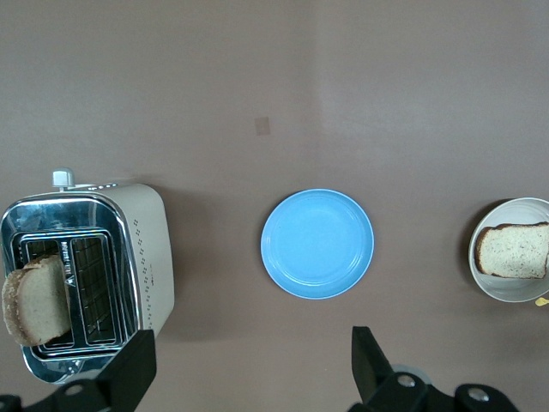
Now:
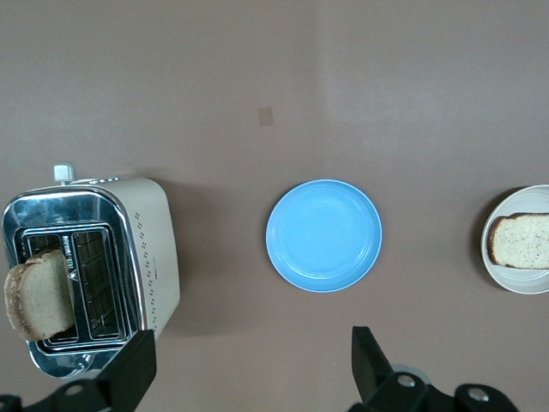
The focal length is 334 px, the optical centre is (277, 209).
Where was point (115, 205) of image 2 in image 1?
[114, 212]
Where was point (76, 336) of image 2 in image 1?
[72, 341]
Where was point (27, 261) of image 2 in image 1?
[25, 266]
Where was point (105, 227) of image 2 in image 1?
[104, 234]
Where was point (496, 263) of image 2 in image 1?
[482, 272]
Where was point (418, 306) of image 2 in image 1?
[408, 314]
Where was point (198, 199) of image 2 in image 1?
[194, 206]
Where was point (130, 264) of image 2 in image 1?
[128, 270]
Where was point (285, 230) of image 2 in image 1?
[279, 238]
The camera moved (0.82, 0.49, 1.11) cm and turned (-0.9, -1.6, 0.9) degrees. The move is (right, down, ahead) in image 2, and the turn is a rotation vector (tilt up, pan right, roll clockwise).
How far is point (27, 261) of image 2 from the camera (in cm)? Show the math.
Match in image 1: (25, 266)
Lens distortion: small
Corrected for the turn = (25, 266) rotated by (0.9, 1.6, -0.9) degrees = (41, 263)
Parallax in x = 41 − 27 = 14 px
Pixels from centre = 41 − 277 = -236 px
Depth = (focal length × move right − pixels from centre × move ahead) ÷ parallax = (334 × 0.82 − (-236) × 1.11) ÷ 14 = (273.88 − (-261.96)) ÷ 14 = 535.84 ÷ 14 = 38.3 cm
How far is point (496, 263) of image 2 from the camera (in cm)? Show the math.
Match in image 1: (482, 272)
Lens distortion: small
Corrected for the turn = (482, 272) rotated by (0.9, 1.6, -0.9) degrees = (495, 264)
Parallax in x = 495 − 496 = -1 px, too small to triangulate
Depth by eye ≈ 59.1 cm
